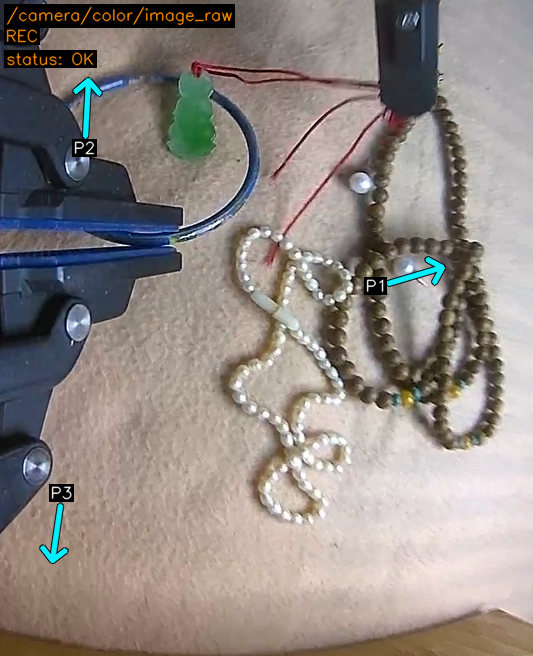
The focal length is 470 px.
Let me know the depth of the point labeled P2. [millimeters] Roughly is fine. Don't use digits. one hundred thirty-eight millimetres
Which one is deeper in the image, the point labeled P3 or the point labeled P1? the point labeled P1
